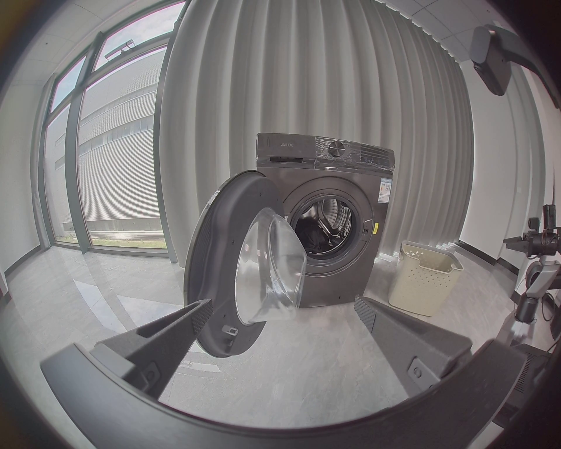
distance the point at [271, 362] and the point at [235, 150]
In millimetres, please. Return JSON.
=> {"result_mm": 1098}
distance the point at [295, 266] and the point at [144, 278]
In millimetres, please. Return JSON.
=> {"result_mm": 1198}
distance the point at [351, 108] and the point at [275, 191]
In millimetres, please. Return JSON.
=> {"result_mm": 944}
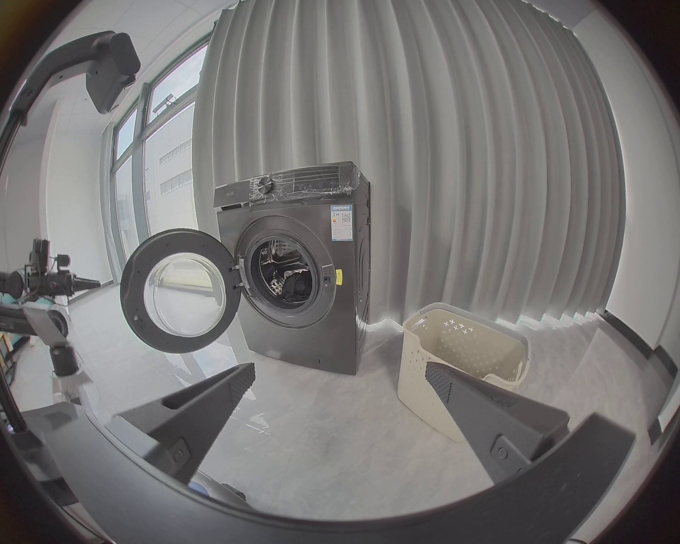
distance the basket at [460, 358] and the point at [323, 251]
In millimetres, please. Return JSON.
=> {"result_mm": 667}
distance the point at [194, 292] and the point at [327, 182]
In millimetres, please. Return JSON.
=> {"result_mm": 1897}
distance the point at [396, 147] and the point at [385, 399]
In millimetres, please. Return JSON.
=> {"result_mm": 1160}
